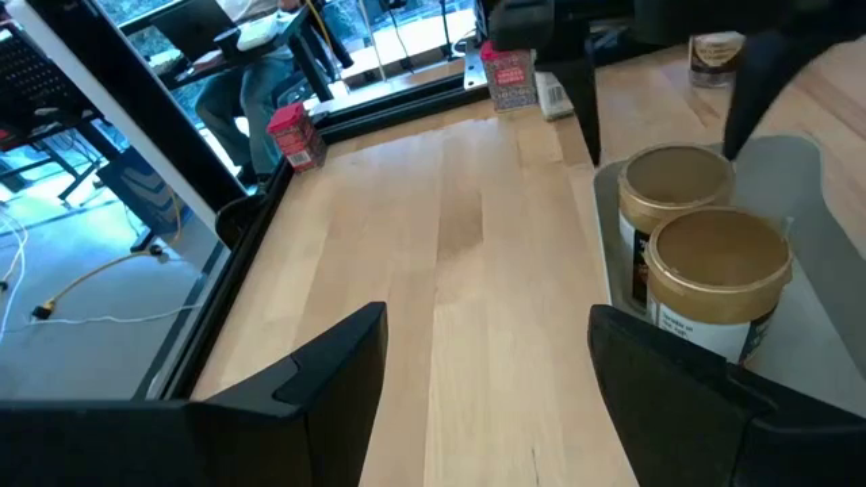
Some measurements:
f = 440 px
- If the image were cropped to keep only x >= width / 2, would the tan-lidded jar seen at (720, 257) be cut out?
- No.
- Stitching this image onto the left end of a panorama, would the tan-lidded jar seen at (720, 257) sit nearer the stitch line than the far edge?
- Yes.
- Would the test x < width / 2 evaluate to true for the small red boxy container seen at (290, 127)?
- Yes.
